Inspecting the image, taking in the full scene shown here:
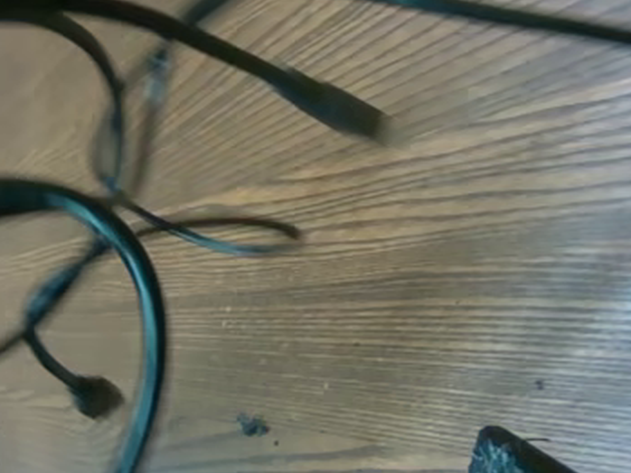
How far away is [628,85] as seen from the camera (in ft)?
0.85

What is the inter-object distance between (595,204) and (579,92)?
5.0 centimetres

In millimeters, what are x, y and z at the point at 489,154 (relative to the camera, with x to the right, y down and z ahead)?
(82, -39, 296)

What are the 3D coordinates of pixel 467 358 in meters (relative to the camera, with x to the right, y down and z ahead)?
(0.072, 0.059, 0.296)

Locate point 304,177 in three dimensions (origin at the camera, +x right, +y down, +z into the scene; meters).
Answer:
(-0.008, -0.037, 0.372)

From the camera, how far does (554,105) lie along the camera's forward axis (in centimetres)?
27.8

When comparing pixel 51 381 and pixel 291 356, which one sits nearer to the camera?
pixel 291 356

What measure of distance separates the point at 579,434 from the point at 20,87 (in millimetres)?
703

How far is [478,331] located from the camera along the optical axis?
0.963 feet

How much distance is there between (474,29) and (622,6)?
6.4 centimetres

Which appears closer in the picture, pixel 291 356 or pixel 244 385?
pixel 291 356

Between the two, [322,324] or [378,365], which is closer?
[378,365]

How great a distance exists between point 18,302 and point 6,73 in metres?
0.31

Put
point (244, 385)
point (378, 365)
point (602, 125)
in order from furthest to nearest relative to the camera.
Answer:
point (244, 385)
point (378, 365)
point (602, 125)

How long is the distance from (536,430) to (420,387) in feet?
0.19

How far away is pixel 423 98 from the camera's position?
0.32 metres

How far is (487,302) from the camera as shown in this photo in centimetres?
29.1

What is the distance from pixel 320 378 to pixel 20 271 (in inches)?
18.63

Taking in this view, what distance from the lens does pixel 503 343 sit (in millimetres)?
286

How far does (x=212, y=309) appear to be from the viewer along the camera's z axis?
424 mm

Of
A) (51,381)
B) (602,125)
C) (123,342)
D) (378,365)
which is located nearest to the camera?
(602,125)

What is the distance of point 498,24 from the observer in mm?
297

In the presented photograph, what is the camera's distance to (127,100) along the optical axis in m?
0.52
